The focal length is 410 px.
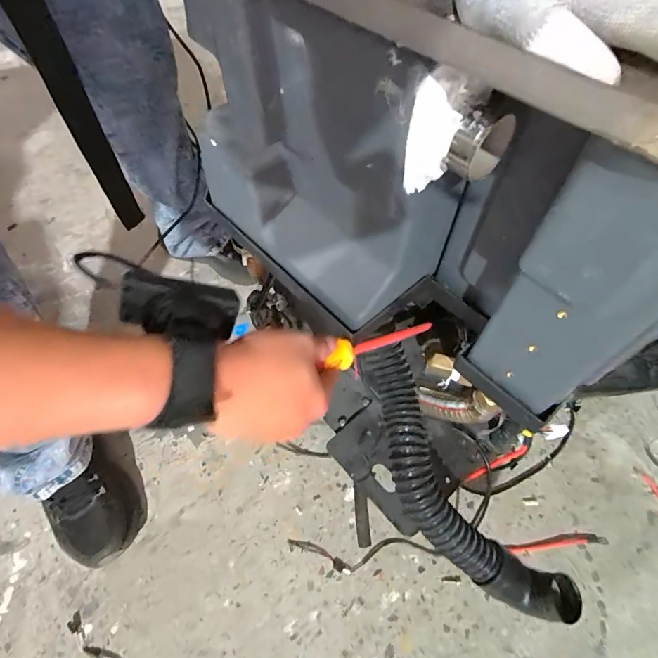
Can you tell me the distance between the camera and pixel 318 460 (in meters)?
0.667

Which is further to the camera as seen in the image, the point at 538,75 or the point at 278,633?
the point at 278,633

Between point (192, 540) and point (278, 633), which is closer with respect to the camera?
point (278, 633)

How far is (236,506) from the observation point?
63.1 cm

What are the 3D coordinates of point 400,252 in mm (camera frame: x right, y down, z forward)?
(55, -58, 310)

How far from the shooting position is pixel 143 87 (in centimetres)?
49.4

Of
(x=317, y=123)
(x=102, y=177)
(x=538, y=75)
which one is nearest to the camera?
(x=538, y=75)

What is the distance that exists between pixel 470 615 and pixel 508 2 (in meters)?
0.657

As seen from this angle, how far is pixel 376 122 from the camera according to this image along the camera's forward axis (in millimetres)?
218

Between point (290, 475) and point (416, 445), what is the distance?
0.998 feet

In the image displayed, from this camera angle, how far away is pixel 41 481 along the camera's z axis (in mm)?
514

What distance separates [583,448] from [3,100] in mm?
1762

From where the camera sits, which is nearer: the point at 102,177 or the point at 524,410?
the point at 524,410

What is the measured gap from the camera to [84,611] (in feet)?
1.832

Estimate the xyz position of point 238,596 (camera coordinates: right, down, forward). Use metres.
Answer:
(-0.125, 0.372, 0.563)

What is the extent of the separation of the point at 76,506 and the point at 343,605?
0.405 meters

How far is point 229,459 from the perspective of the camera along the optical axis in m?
0.668

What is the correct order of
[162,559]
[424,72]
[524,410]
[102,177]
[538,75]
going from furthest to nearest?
[162,559] → [102,177] → [524,410] → [424,72] → [538,75]

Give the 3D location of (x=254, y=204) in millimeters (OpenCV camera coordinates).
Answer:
(-67, -112, 365)

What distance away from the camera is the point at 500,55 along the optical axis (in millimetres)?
154

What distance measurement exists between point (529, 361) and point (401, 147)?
0.168 m

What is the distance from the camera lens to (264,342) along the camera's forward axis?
0.255 metres

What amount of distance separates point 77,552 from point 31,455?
0.152 meters
